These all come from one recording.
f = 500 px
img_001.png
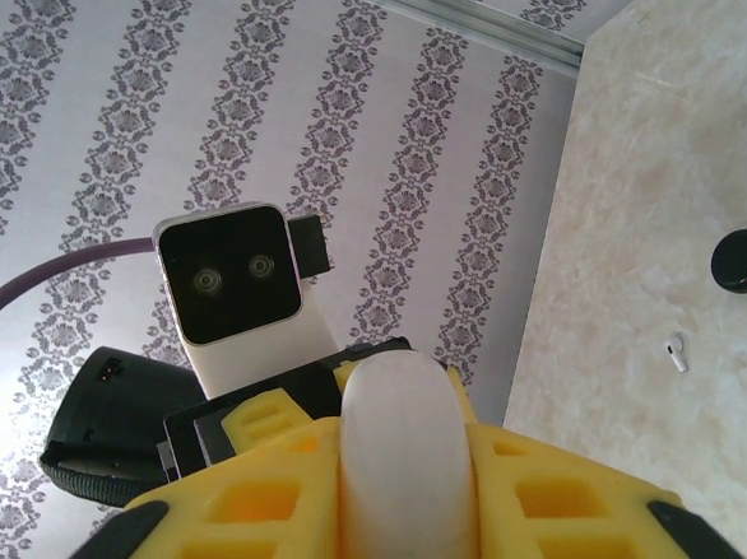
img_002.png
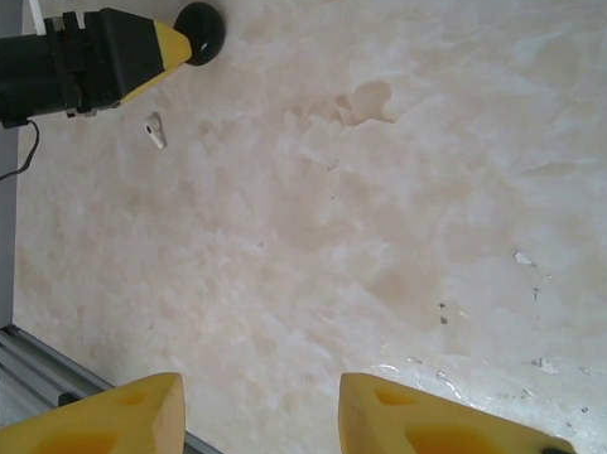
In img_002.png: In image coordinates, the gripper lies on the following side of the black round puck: right.
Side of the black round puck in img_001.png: right.
